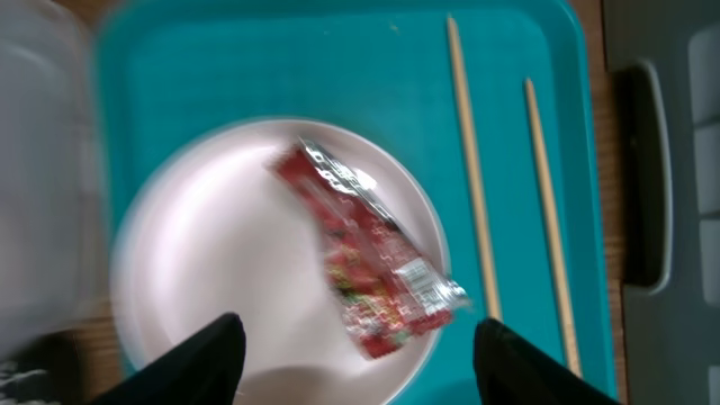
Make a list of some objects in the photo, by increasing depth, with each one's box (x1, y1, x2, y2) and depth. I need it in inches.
red snack packet: [274, 140, 468, 358]; 8.3 in
clear plastic container: [0, 0, 107, 359]; 8.4 in
gray plastic crate: [604, 0, 720, 405]; 8.4 in
white plate: [112, 119, 449, 405]; 8.7 in
teal tray: [97, 0, 616, 404]; 8.8 in
wooden chopstick: [447, 16, 502, 321]; 9.6 in
wooden chopstick: [524, 79, 582, 378]; 10.0 in

